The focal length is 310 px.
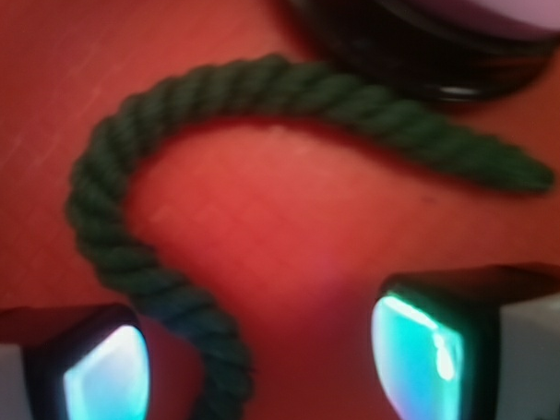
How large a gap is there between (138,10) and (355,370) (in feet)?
0.360

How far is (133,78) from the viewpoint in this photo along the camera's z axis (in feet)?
0.241

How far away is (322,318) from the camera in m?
0.079

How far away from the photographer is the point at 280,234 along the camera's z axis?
0.077 meters

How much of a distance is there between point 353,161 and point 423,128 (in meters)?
0.017

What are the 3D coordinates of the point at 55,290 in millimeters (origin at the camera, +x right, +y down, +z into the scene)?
(-59, 21, 74)

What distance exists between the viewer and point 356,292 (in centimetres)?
7.9

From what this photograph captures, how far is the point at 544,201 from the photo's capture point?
8.2cm

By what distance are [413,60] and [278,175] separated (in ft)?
0.131

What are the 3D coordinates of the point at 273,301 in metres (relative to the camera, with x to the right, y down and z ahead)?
(-0.002, 0.023, 0.078)

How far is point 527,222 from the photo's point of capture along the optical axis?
3.22 inches

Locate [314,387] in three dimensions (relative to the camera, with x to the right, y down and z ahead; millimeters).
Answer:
(9, 47, 79)

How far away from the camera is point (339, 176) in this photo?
0.078 m

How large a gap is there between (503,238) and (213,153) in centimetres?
8.0

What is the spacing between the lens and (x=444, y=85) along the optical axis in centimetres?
7.0

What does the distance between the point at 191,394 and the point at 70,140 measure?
0.242 feet

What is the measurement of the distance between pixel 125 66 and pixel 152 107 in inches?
0.63

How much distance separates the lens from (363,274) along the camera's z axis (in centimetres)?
7.9
